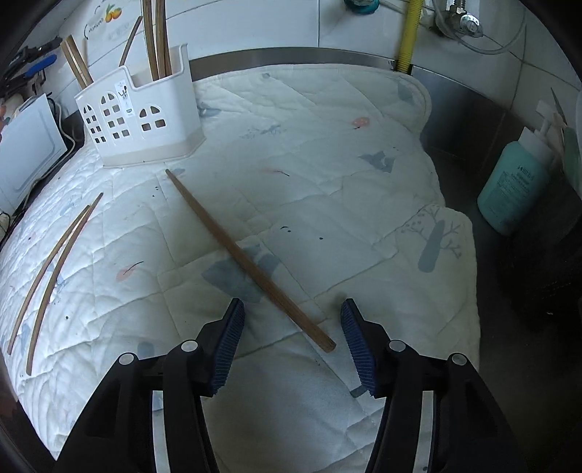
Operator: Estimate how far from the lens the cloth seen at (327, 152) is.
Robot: About 226 mm
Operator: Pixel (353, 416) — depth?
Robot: About 86 mm
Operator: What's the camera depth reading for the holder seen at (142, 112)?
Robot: About 183 mm
